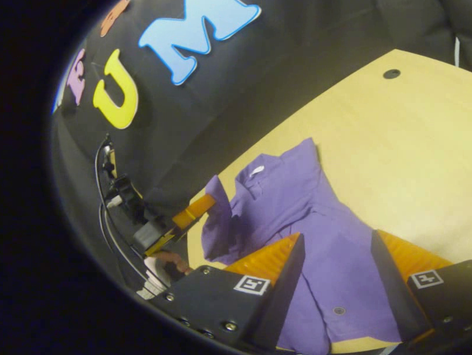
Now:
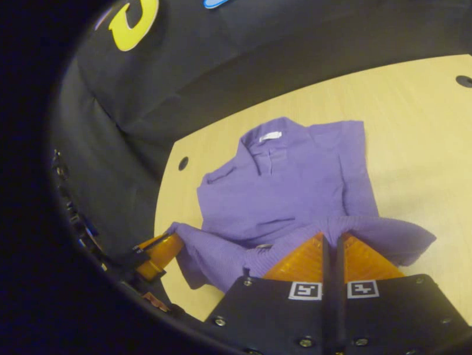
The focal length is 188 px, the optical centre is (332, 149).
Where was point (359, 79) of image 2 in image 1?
[310, 107]
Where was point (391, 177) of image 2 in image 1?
[343, 171]
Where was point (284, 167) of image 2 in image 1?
[270, 190]
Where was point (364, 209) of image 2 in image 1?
[326, 199]
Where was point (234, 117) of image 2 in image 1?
[230, 167]
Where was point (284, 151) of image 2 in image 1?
[266, 178]
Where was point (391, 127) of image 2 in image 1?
[337, 135]
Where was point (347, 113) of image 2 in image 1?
[305, 136]
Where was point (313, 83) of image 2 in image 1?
[278, 123]
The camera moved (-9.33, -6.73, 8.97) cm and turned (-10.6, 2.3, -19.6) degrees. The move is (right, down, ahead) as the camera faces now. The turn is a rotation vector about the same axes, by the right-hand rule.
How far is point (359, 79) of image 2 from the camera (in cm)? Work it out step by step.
Same point in image 1: (310, 107)
Lens distortion: too large to triangulate
Estimated depth ≈ 47.7 cm
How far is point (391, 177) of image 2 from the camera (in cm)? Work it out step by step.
Same point in image 1: (343, 171)
Lens distortion: too large to triangulate
Estimated depth ≈ 28.8 cm
